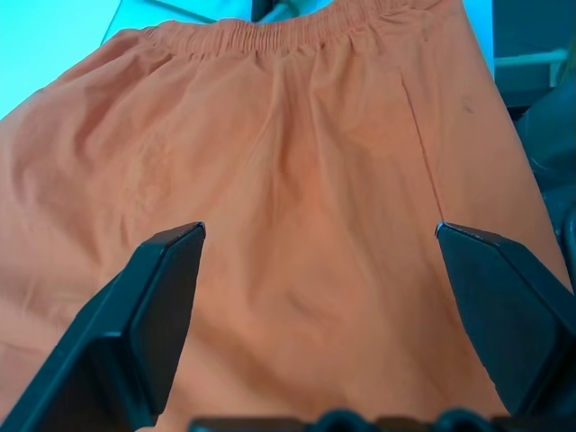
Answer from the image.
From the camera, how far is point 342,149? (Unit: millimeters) Point 342,149 sits about 212 millimeters away.
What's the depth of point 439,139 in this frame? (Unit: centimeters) About 19.1 centimeters from the camera.
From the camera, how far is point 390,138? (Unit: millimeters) 203 millimeters from the camera.
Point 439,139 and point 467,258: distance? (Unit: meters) The distance is about 0.120 meters.
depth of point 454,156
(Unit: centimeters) 18.5 centimeters.
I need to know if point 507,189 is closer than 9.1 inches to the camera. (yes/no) yes
